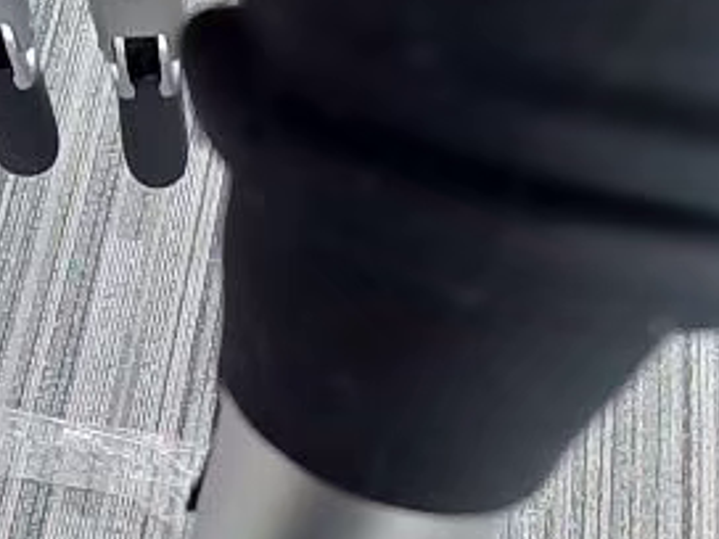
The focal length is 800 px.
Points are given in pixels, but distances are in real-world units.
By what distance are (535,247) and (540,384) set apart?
0.013 meters

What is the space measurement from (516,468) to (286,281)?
2.6 centimetres

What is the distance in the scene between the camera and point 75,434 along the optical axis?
563mm

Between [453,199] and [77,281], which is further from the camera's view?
[77,281]

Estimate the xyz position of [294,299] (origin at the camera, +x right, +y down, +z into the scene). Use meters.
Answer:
(-0.005, 0.002, 0.062)

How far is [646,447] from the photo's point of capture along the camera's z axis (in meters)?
0.765

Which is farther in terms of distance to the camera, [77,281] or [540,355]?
[77,281]

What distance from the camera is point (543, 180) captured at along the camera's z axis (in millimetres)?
54

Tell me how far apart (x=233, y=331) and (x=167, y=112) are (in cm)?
11.6

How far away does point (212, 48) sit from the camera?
63 mm

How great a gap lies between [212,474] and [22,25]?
0.123 metres

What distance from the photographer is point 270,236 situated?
0.062m

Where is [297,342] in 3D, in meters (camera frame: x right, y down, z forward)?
(-0.005, 0.006, 0.064)

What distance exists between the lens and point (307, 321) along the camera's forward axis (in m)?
0.063

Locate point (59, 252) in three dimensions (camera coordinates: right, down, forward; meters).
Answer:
(-0.233, -0.014, 0.601)

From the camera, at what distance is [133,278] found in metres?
0.618

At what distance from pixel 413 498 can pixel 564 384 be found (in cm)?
1.6

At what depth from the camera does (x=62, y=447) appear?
557 mm

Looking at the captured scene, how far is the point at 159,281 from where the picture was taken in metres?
0.626

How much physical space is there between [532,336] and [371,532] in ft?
0.081
